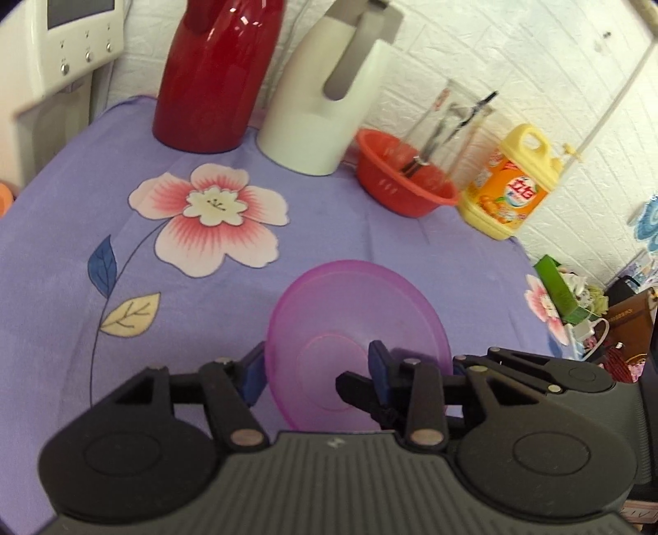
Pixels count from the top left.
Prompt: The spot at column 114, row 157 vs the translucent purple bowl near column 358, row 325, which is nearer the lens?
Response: translucent purple bowl near column 358, row 325

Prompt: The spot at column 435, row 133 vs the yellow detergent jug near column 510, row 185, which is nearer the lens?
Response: spot at column 435, row 133

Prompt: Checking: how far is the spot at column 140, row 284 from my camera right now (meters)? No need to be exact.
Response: 0.19

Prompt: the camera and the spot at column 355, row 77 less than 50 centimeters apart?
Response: Yep

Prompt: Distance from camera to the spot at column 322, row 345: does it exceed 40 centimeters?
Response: Nope

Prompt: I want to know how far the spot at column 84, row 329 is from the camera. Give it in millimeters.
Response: 144

